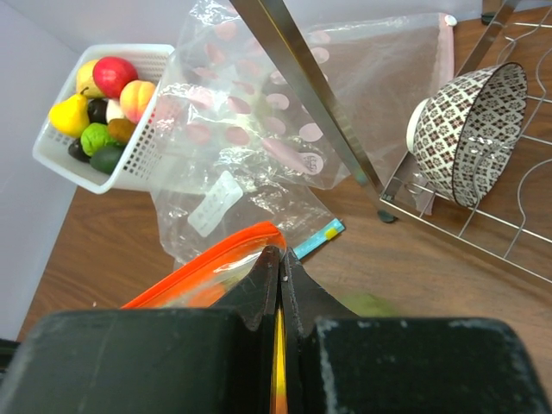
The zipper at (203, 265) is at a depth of 17 centimetres.
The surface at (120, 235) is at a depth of 62 centimetres.
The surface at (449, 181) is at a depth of 25 centimetres.
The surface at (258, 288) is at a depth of 9 centimetres.
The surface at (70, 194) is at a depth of 76 centimetres.
